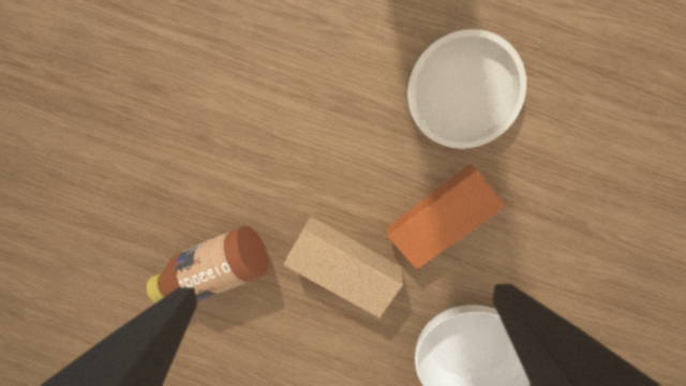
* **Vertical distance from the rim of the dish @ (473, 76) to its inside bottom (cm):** 1.2 centimeters
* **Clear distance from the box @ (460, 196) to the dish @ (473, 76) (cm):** 1.8 centimeters
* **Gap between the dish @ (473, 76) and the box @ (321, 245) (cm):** 12.7 centimeters
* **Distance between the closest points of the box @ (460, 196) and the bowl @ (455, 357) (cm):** 5.5 centimeters
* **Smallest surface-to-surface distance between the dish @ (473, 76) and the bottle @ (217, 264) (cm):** 19.2 centimeters
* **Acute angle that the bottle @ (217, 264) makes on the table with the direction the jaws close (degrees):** 25°
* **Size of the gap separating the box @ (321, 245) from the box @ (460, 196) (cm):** 1.7 centimeters
